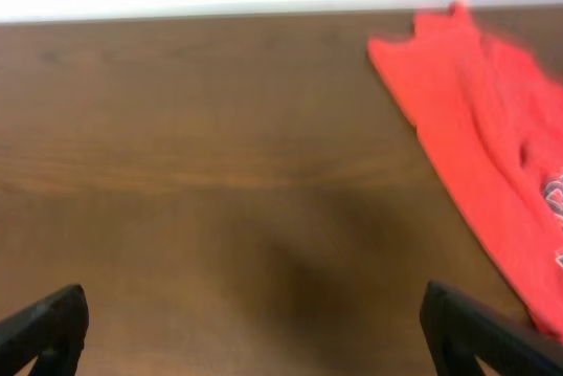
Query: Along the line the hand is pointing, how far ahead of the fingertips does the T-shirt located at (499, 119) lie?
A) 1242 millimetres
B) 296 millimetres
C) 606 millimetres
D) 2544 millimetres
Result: B)
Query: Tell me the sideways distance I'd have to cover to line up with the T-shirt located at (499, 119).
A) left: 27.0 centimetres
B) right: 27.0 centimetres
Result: B)
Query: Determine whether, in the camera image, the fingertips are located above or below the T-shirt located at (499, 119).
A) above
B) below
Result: B)
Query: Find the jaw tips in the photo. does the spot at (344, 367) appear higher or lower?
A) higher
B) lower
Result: B)
